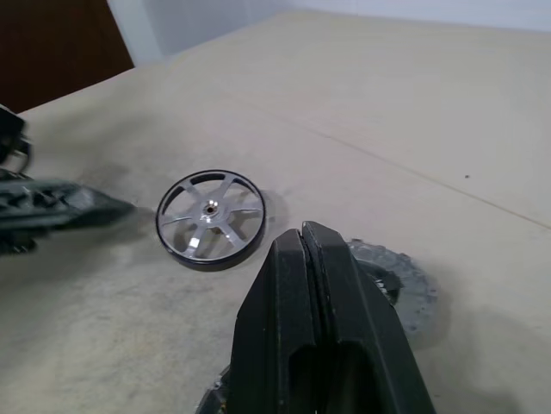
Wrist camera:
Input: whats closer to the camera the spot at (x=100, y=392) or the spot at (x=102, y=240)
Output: The spot at (x=100, y=392).
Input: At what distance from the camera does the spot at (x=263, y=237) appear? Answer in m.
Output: 0.257 m.
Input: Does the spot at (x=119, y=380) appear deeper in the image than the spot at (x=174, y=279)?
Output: No.
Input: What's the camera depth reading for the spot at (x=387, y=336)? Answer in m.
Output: 0.060 m.
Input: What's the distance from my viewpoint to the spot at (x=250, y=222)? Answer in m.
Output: 0.269 m.
